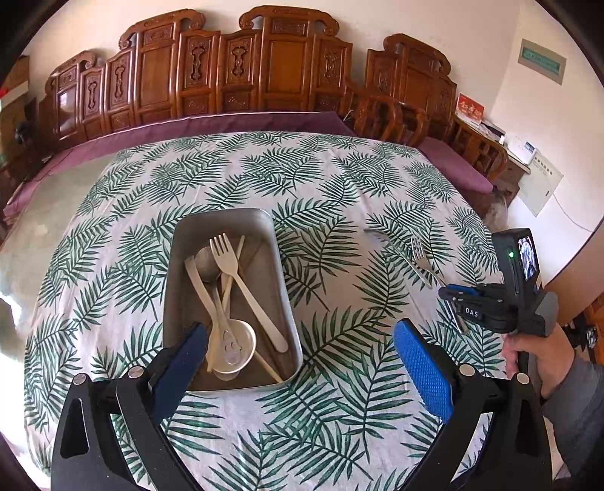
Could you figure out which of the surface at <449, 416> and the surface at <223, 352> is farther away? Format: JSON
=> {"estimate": "surface at <223, 352>"}
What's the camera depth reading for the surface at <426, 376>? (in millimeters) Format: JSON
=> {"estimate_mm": 77}
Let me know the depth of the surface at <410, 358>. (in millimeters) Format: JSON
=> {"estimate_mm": 94}
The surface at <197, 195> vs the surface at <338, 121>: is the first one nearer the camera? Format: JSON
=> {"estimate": true}
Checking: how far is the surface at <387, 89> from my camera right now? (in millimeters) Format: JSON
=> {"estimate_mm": 1033}
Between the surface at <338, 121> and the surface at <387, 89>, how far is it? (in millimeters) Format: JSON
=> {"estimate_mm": 449}
